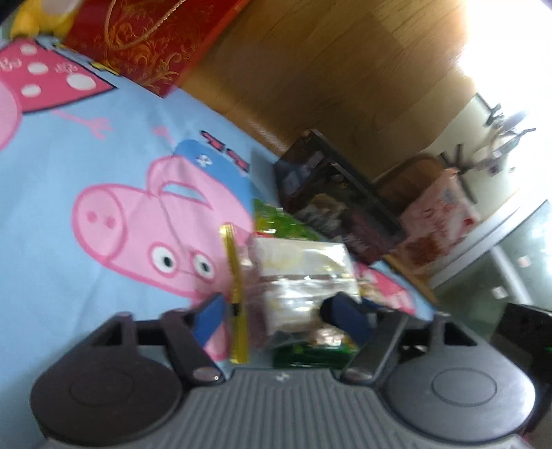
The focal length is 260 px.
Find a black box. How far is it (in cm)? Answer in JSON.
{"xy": [321, 189], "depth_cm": 29.0}
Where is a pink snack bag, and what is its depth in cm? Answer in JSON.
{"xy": [441, 217], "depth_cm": 46.4}
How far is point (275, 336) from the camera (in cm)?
13.6
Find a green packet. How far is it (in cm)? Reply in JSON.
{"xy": [273, 222], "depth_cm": 25.9}
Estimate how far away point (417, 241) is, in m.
0.499
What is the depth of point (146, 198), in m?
0.166
